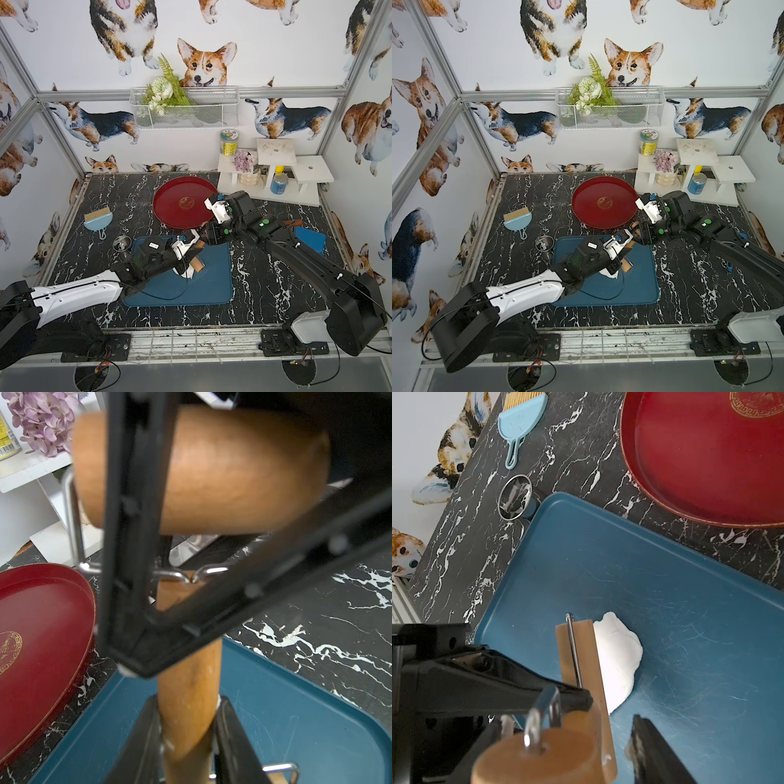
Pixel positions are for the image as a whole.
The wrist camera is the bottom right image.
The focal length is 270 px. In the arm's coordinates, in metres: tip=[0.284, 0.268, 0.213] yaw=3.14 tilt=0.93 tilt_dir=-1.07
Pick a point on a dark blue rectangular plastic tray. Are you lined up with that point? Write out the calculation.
Dark blue rectangular plastic tray: pixel (738, 669)
Going straight down, the gripper lands at: (686, 696)
Error right in the picture: about 0.046 m
Error up in the picture: about 0.022 m
Picture right, in the arm's axes = (cos(yaw), sin(yaw)) = (cos(3.14), sin(3.14)) = (-1.000, 0.002)
Picture up, in the arm's axes = (-sin(yaw), cos(yaw)) = (-0.002, -1.000)
Move = error right * picture right + error up * picture up = 0.046 * (-1.000, 0.002) + 0.022 * (-0.002, -1.000) = (-0.046, -0.022) m
Target = tip + move = (0.284, 0.268) + (-0.046, -0.022) = (0.238, 0.246) m
Length of the move = sqrt((-0.046)^2 + (-0.022)^2) = 0.051 m
Lined up (within 0.02 m)? 0.051 >= 0.02, so no
